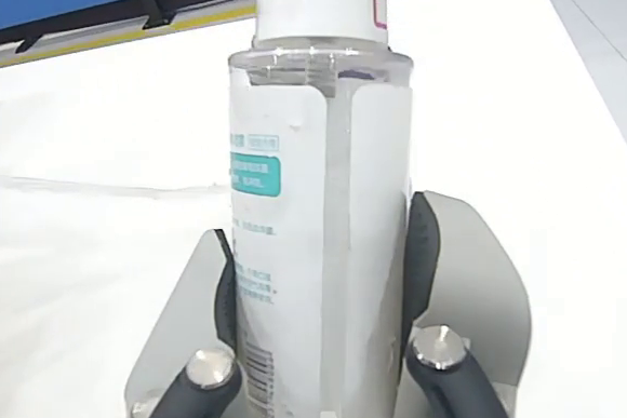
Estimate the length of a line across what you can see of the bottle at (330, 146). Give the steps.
Physical size ≈ 3.5 cm
Edge pixels: (230, 146), (408, 146)
Size in the image = 408 - 230 = 178 px
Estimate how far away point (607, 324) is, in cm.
16.7
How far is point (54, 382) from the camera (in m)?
0.200
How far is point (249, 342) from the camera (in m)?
0.109
